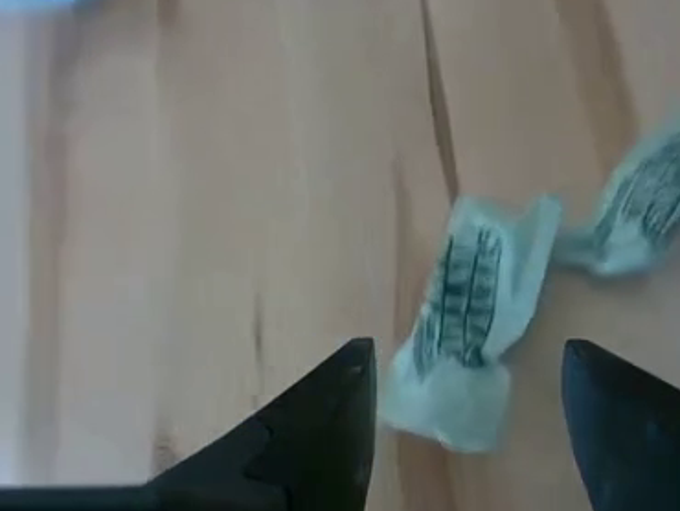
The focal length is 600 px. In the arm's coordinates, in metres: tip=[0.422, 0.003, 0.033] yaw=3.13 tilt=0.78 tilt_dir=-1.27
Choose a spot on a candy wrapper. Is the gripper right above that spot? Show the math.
Candy wrapper: pixel (445, 386)
Going straight down, the gripper lands at: (485, 377)
Gap right in the image ≈ -0.008 m
Gap up in the image ≈ -0.001 m
Image right, in the arm's axes = (cos(yaw), sin(yaw)) = (cos(3.13), sin(3.13)) = (-1.000, 0.012)
Image up, in the arm's axes = (-sin(yaw), cos(yaw)) = (-0.012, -1.000)
Move = gap right × image right + gap up × image up = -0.008 × (-1.000, 0.012) + (-0.001) × (-0.012, -1.000) = (0.008, 0.001) m
Goal = tip + move = (0.422, 0.003) + (0.008, 0.001) = (0.430, 0.004) m
Length of the move = √(0.008² + 0.001²) = 0.008 m
Lined up (within 0.02 m)? 0.008 < 0.02, so yes
